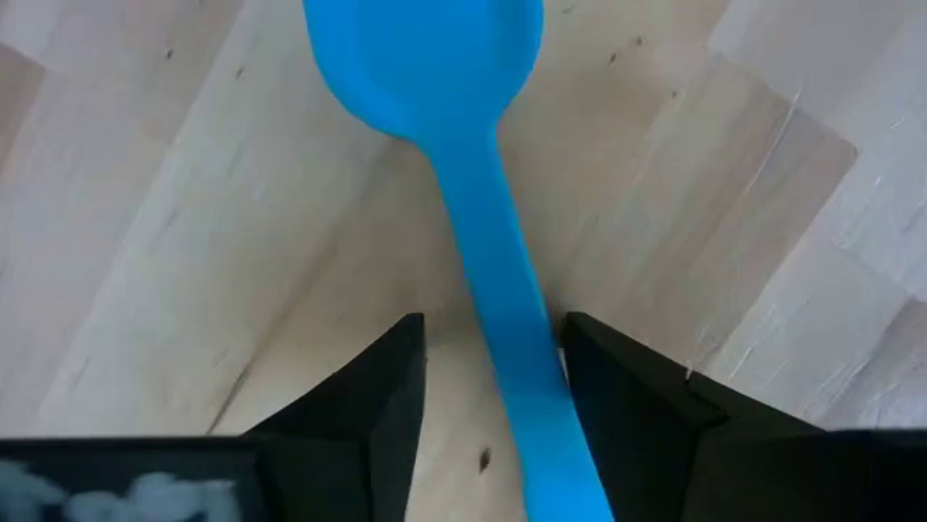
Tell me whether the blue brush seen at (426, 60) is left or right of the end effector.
left
